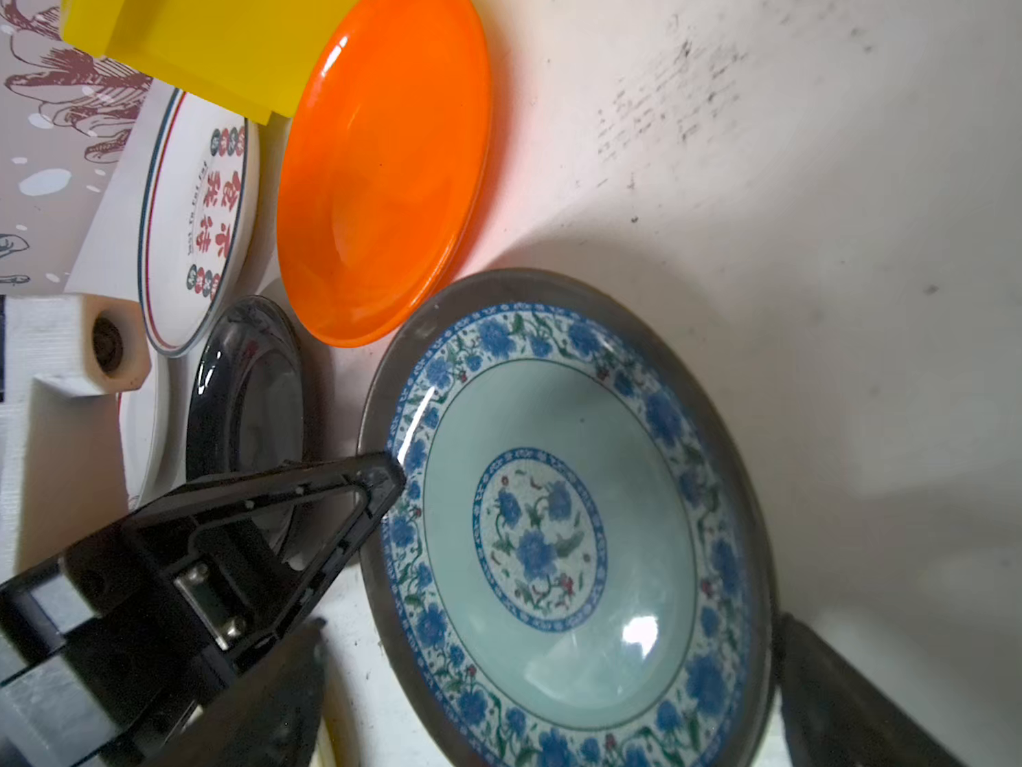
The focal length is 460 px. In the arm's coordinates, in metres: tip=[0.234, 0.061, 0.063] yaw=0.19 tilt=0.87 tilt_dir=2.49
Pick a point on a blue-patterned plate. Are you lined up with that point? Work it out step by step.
Blue-patterned plate: at (565, 569)
Going straight down, the gripper lands at: (636, 598)
Offset right in the image ≈ -0.023 m
Offset up in the image ≈ 0.003 m
Image right, in the arm's axes = (cos(yaw), sin(yaw)) = (cos(0.19), sin(0.19)) = (0.982, 0.189)
Image up, in the arm's axes = (-sin(yaw), cos(yaw)) = (-0.189, 0.982)
Move = offset right · image right + offset up · image up = -0.023 · (0.982, 0.189) + 0.003 · (-0.189, 0.982) = (-0.023, -0.001) m
Target = tip + move = (0.234, 0.061) + (-0.023, -0.001) = (0.211, 0.060) m
Length of the move = √((-0.023)² + (-0.001)²) = 0.023 m
Lined up (within 0.02 m)? 0.023 ≥ 0.02, so no
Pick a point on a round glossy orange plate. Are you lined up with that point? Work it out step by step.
Round glossy orange plate: at (391, 122)
Going straight down, the gripper lands at: (636, 598)
Offset right in the image ≈ -0.118 m
Offset up in the image ≈ 0.179 m
Image right, in the arm's axes = (cos(yaw), sin(yaw)) = (cos(0.19), sin(0.19)) = (0.982, 0.189)
Image up, in the arm's axes = (-sin(yaw), cos(yaw)) = (-0.189, 0.982)
Move = offset right · image right + offset up · image up = -0.118 · (0.982, 0.189) + 0.179 · (-0.189, 0.982) = (-0.150, 0.153) m
Target = tip + move = (0.234, 0.061) + (-0.150, 0.153) = (0.084, 0.214) m
Length of the move = √((-0.150)² + 0.153²) = 0.214 m
Lined up (within 0.02 m)? 0.214 ≥ 0.02, so no
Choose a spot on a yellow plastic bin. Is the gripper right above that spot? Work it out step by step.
Yellow plastic bin: at (231, 36)
Going straight down, the gripper lands at: (636, 598)
Offset right in the image ≈ -0.187 m
Offset up in the image ≈ 0.225 m
Image right, in the arm's axes = (cos(yaw), sin(yaw)) = (cos(0.19), sin(0.19)) = (0.982, 0.189)
Image up, in the arm's axes = (-sin(yaw), cos(yaw)) = (-0.189, 0.982)
Move = offset right · image right + offset up · image up = -0.187 · (0.982, 0.189) + 0.225 · (-0.189, 0.982) = (-0.226, 0.186) m
Target = tip + move = (0.234, 0.061) + (-0.226, 0.186) = (0.008, 0.247) m
Length of the move = √((-0.226)² + 0.186²) = 0.293 m
Lined up (within 0.02 m)? 0.293 ≥ 0.02, so no
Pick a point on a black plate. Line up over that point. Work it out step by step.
Black plate: at (245, 406)
Going straight down, the gripper lands at: (636, 598)
Offset right in the image ≈ -0.263 m
Offset up in the image ≈ 0.062 m
Image right, in the arm's axes = (cos(yaw), sin(yaw)) = (cos(0.19), sin(0.19)) = (0.982, 0.189)
Image up, in the arm's axes = (-sin(yaw), cos(yaw)) = (-0.189, 0.982)
Move = offset right · image right + offset up · image up = -0.263 · (0.982, 0.189) + 0.062 · (-0.189, 0.982) = (-0.270, 0.011) m
Target = tip + move = (0.234, 0.061) + (-0.270, 0.011) = (-0.036, 0.072) m
Length of the move = √((-0.270)² + 0.011²) = 0.270 m
Lined up already (within 0.02 m)? 0.270 ≥ 0.02, so no
